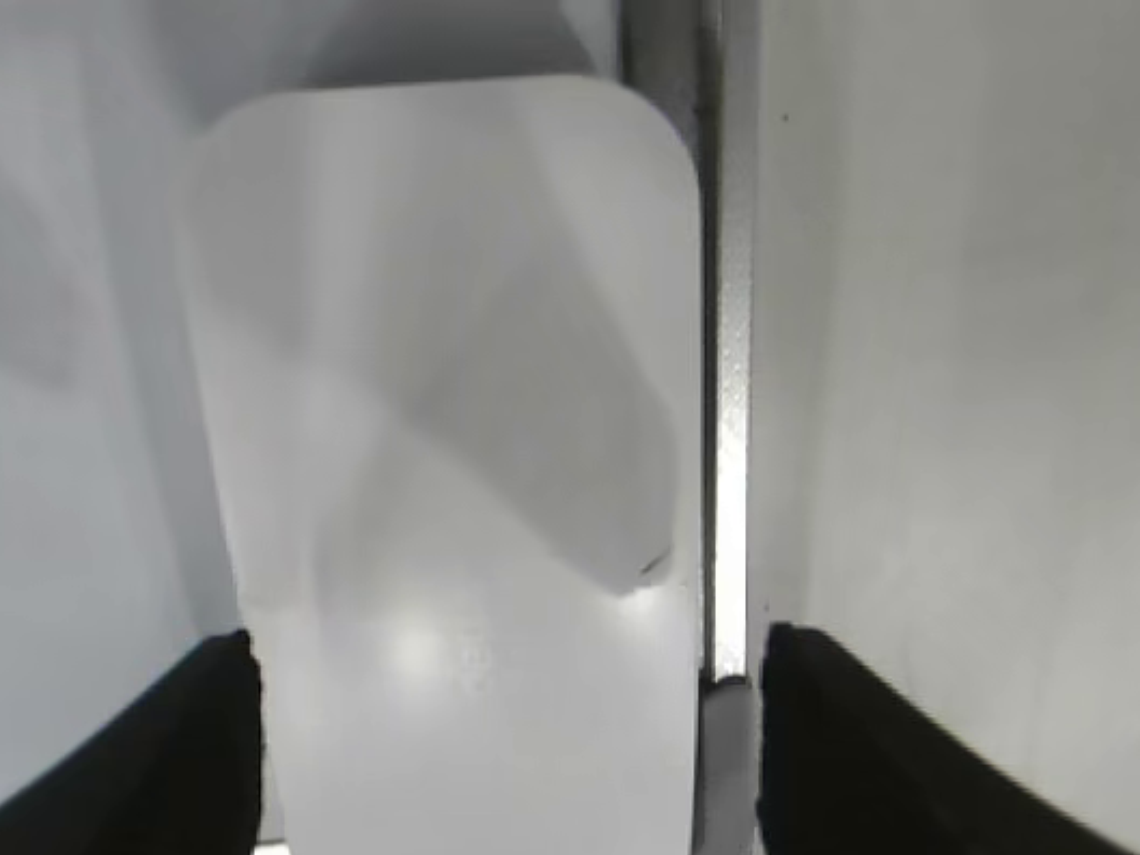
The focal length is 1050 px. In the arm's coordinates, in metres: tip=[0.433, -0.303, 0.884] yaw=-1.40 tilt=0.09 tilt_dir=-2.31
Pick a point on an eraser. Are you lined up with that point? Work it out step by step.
Eraser: pixel (451, 496)
Going straight down, the gripper lands at: (495, 589)
Gap right in the picture ≈ -0.006 m
Gap up in the picture ≈ 0.013 m
Picture right, in the arm's axes = (cos(yaw), sin(yaw)) = (cos(-1.40), sin(-1.40)) = (0.170, -0.985)
Picture up, in the arm's axes = (-sin(yaw), cos(yaw)) = (0.985, 0.170)
Move = gap right × picture right + gap up × picture up = -0.006 × (0.170, -0.985) + 0.013 × (0.985, 0.170) = (0.012, 0.008) m
Target = tip + move = (0.433, -0.303) + (0.012, 0.008) = (0.445, -0.295) m
Distance to move = √(0.012² + 0.008²) = 0.014 m
Lined up (within 0.02 m)? 0.014 < 0.02, so yes
